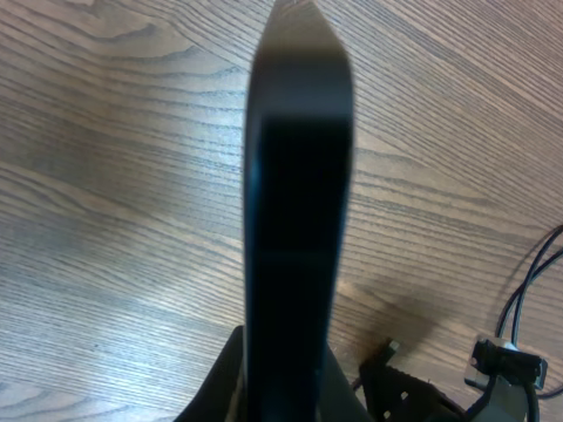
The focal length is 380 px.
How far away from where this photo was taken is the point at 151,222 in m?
0.280

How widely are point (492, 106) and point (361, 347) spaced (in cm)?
24.9

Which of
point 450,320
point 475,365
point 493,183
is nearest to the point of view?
point 475,365

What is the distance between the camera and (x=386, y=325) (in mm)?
368

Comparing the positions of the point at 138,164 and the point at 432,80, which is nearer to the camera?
the point at 138,164

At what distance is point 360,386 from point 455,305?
124 millimetres

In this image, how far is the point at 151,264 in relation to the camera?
0.287m

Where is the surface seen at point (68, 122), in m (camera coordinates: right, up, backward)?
(-0.143, 0.059, -0.248)

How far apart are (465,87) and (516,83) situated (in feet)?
0.178

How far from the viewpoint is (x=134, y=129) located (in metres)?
0.262

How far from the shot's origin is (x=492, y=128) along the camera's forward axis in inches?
13.78

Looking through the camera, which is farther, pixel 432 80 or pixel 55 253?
pixel 432 80

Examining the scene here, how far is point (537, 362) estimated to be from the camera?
0.279m

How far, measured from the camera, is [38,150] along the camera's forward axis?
246 mm

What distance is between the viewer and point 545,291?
420 mm

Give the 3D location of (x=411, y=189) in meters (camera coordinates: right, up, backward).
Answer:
(0.113, 0.019, -0.340)

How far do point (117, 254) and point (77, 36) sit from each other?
0.151 m

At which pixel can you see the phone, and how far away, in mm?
(296,186), 44 mm
